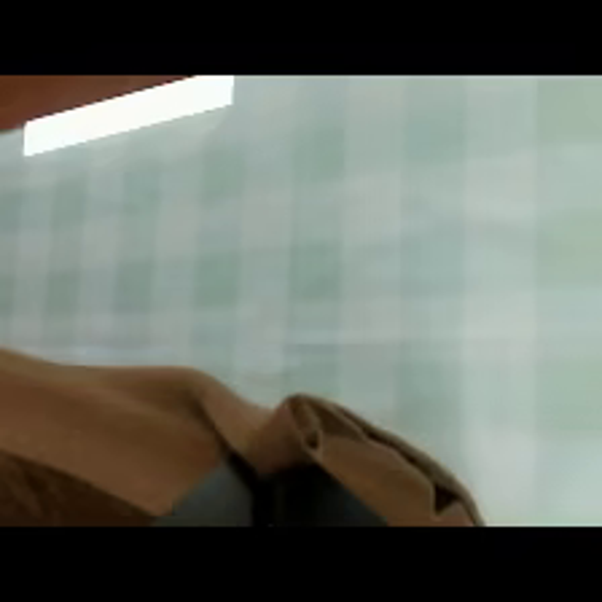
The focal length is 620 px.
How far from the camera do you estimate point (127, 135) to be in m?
0.509

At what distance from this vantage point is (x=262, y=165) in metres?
0.444

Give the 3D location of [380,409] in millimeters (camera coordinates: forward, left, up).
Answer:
(382, -74, -47)

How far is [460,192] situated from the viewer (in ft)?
1.232

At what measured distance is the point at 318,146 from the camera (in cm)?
42.5

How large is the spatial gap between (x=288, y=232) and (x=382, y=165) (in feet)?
0.251

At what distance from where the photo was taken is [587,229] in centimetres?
34.1

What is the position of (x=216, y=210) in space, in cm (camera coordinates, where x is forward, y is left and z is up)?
(45.8, 3.3, 9.2)

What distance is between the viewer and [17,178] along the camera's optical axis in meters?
0.565

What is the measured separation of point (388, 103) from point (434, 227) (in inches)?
3.62

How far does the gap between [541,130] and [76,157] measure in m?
0.368

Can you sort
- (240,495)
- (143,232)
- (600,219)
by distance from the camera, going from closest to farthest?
(240,495) → (600,219) → (143,232)

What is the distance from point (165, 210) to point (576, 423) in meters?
0.320

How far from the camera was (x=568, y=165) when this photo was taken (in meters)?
0.350

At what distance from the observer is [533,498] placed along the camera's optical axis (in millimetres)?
335

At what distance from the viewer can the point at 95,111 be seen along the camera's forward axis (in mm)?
530

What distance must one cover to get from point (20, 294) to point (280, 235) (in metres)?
0.255

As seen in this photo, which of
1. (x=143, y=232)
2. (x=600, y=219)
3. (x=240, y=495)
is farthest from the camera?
(x=143, y=232)

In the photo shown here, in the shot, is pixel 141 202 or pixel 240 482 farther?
pixel 141 202

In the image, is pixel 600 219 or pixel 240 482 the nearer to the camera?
pixel 240 482

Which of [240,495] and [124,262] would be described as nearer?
[240,495]

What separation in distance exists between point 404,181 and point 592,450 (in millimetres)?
191

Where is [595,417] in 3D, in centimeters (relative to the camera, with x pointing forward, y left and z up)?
(32.7, -17.7, -4.4)
